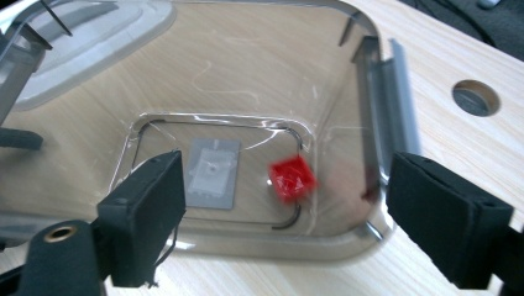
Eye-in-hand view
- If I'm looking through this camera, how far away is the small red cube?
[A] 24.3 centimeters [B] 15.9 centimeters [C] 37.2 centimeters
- A
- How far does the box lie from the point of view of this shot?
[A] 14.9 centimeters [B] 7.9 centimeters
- A
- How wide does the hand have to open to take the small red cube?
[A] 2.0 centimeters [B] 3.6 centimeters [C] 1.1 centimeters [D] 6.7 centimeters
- B
